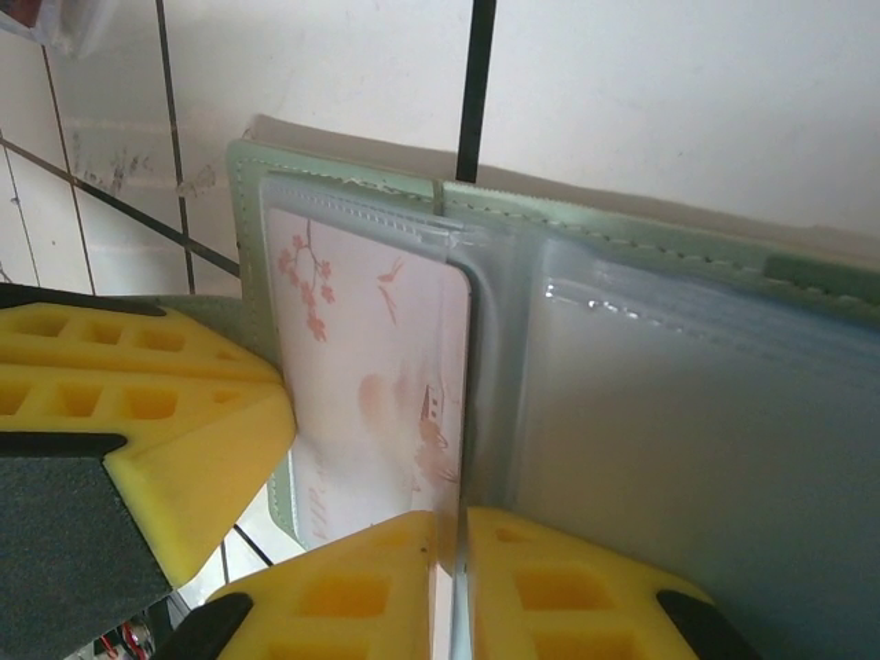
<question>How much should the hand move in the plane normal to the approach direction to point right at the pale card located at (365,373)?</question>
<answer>Left by 1.6 centimetres, up by 2.2 centimetres.</answer>
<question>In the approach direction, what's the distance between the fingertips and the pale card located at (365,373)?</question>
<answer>1.7 centimetres.</answer>
